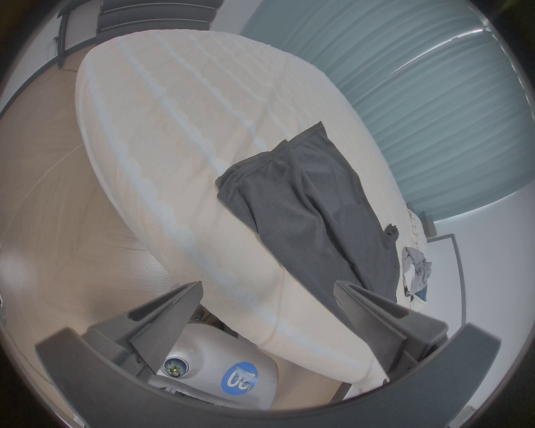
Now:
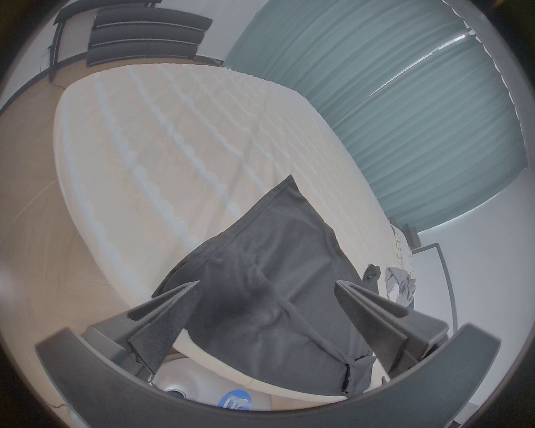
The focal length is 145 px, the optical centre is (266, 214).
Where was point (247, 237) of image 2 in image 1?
[275, 168]
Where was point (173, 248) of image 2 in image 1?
[198, 167]
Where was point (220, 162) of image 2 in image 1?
[246, 104]
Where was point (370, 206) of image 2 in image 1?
[389, 183]
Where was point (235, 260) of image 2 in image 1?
[262, 186]
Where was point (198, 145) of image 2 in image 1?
[224, 89]
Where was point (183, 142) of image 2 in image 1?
[210, 85]
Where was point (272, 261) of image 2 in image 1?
[299, 196]
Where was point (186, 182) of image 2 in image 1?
[214, 114]
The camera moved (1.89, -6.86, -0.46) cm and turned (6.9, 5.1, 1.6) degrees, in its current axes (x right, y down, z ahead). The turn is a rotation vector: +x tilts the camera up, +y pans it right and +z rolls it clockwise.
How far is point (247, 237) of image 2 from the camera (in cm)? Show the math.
In image 1: (275, 168)
Lens distortion: small
Without the rotation = (275, 168) rotated by (-6.9, -5.1, -1.6) degrees = (261, 187)
Shift in y = 187 - 237 = -50 px
Pixels from centre = 187 - 214 = -27 px
Depth = (focal length * move down - pixels from centre * move ahead) / shift = (145 * (-6.86) - (-27) * (-0.46)) / (-50) = (-994.7 - 12.42) / (-50) = -1007.12 / (-50) = 20.1 cm
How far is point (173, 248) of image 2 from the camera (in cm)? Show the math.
In image 1: (198, 167)
Lens distortion: too large to triangulate
Estimated depth ~ 14.0 cm
